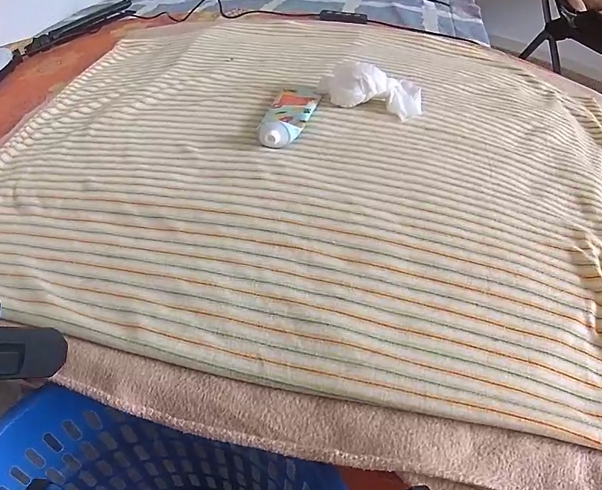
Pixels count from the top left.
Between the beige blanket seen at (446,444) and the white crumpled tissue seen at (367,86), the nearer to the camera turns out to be the beige blanket.
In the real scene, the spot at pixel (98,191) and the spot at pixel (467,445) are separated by 27 cm, point to point.
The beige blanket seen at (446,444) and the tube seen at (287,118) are 25 cm apart.
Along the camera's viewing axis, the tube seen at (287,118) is 34 cm out.
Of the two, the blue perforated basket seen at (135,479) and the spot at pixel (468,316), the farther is the blue perforated basket seen at (135,479).
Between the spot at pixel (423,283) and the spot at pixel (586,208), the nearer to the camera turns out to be the spot at pixel (423,283).
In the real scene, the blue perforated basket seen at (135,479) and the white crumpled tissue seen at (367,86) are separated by 39 cm, point to point.
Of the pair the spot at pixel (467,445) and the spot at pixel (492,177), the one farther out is the spot at pixel (492,177).
